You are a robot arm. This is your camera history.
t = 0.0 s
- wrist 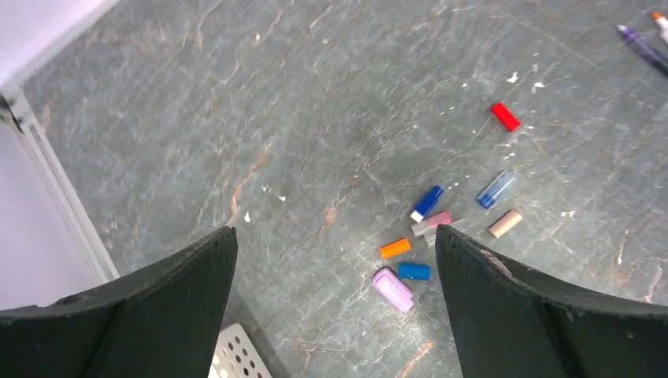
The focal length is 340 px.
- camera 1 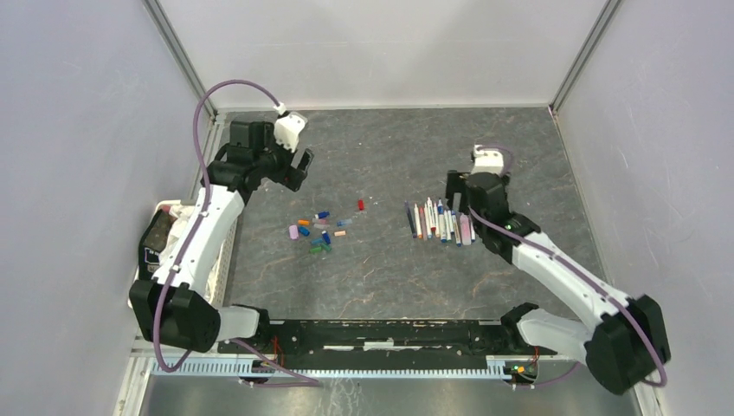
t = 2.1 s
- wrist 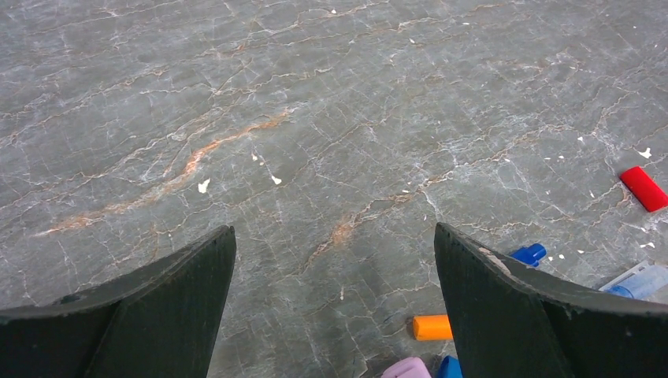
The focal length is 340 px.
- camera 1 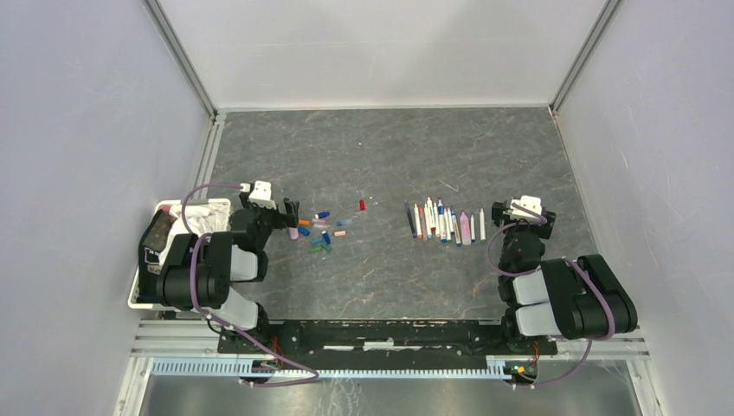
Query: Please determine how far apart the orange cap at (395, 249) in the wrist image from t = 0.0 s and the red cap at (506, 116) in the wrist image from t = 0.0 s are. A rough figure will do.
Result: about 7 in
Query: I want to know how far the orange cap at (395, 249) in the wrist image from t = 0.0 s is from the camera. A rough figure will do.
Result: about 14 in
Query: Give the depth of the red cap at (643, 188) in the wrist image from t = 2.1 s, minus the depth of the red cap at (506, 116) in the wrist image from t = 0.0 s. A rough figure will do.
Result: -4 in
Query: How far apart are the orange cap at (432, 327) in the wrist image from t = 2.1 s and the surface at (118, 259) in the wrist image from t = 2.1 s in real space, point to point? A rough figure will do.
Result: about 7 in
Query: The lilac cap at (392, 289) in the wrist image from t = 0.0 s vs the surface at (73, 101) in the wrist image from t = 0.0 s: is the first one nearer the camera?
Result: yes
